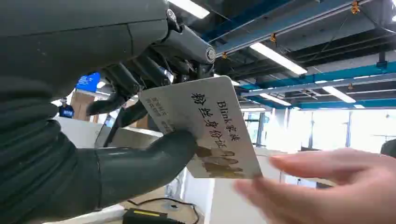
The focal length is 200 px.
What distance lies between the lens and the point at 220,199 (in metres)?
0.359

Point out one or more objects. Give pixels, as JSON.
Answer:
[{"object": "white printed card", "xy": [205, 129]}]

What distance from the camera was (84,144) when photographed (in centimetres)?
141.0

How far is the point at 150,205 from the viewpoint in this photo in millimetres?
676
